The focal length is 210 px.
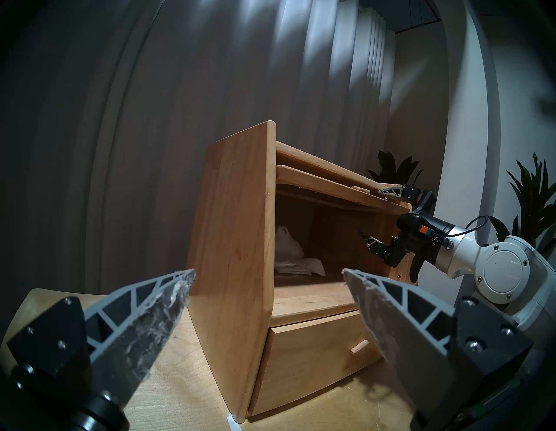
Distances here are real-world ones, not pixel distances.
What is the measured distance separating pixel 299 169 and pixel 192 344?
14.39 inches

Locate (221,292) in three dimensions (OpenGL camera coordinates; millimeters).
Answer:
(-80, -116, -310)

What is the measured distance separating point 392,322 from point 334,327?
23.8 centimetres

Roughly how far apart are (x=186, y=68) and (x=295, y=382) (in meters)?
1.197

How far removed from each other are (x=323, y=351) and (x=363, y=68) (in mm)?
1901

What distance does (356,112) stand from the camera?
4.904 ft

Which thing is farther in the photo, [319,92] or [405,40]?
[405,40]

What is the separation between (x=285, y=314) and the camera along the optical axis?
23.8cm

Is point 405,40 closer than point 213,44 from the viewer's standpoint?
No

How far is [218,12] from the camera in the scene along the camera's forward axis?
0.916 metres

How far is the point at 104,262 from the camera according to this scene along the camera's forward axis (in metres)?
0.810

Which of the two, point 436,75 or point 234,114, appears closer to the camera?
point 234,114

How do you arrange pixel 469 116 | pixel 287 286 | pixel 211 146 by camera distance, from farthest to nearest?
pixel 469 116, pixel 211 146, pixel 287 286

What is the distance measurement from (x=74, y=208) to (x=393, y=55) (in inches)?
100.06

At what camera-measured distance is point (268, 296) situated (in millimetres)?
221

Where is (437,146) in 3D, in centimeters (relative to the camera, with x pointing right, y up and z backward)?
(121.3, 50.2, -141.5)

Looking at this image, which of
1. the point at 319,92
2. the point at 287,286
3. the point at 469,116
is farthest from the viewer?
the point at 319,92

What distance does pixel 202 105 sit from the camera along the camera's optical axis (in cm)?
96.6

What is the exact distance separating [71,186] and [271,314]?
97.0cm

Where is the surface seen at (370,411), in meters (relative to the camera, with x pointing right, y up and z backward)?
(0.151, -0.313, -0.271)

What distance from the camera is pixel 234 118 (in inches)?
41.83

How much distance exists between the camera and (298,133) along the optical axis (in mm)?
1271

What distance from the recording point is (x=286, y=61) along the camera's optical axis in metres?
1.175
